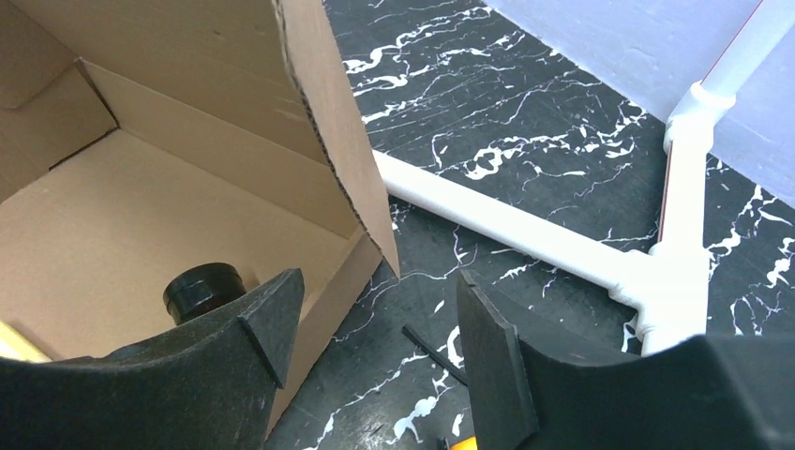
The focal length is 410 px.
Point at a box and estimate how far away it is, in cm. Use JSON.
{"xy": [186, 154], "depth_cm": 30.2}
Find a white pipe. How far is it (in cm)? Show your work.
Pixel: (531, 234)
Opposite edges: (488, 236), (502, 203)
Size in pixels = √((502 - 488)² + (236 - 203)²) = 36 px
Actual size ≈ 2.5 cm
Distance from the camera = focal length · actual size / size in pixels = 410 · 2.5 / 36 = 28.5 cm
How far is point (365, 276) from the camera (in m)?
0.24
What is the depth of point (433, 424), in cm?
21.8
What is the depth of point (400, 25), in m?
0.45
